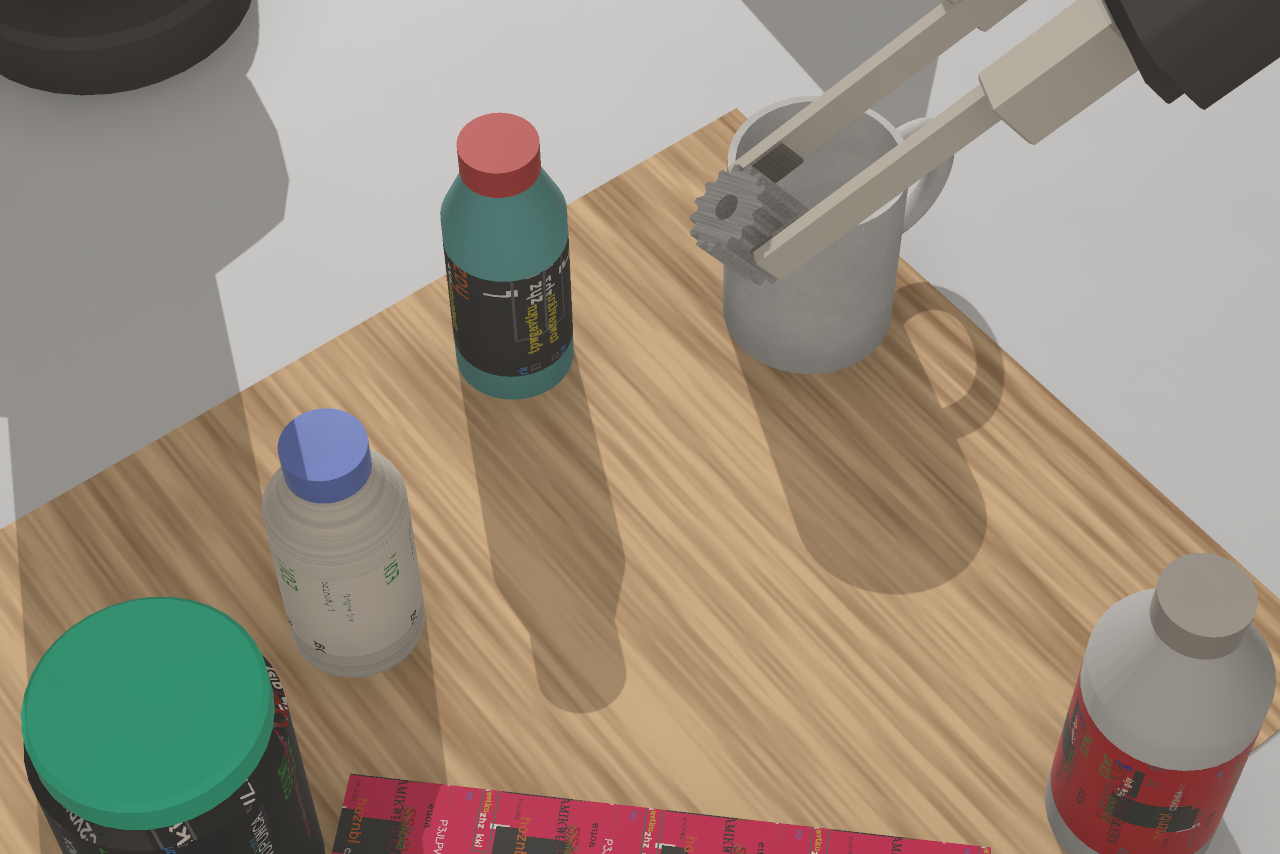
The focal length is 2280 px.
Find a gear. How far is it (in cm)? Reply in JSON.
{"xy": [741, 218], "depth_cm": 65.6}
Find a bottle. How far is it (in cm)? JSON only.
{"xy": [343, 547], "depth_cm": 76.9}
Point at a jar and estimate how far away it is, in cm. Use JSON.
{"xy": [165, 737], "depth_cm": 67.7}
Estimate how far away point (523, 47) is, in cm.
102.6
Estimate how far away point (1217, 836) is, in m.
0.794
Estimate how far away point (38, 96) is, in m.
1.010
